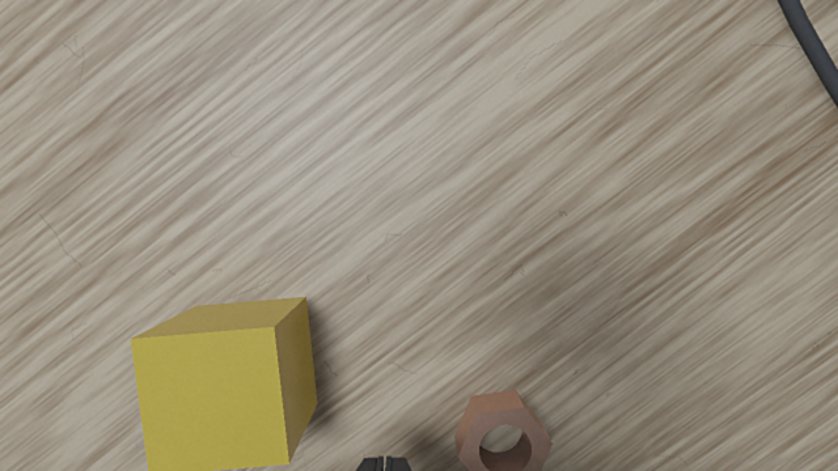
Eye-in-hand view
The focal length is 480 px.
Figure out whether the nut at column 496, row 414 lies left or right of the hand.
right
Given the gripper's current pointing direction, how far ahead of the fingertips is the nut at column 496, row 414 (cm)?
2.3
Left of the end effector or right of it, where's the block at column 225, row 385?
left
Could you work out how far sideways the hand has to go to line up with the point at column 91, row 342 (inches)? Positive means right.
-3.9
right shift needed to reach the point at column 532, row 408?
yes
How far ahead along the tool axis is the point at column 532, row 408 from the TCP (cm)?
3.6
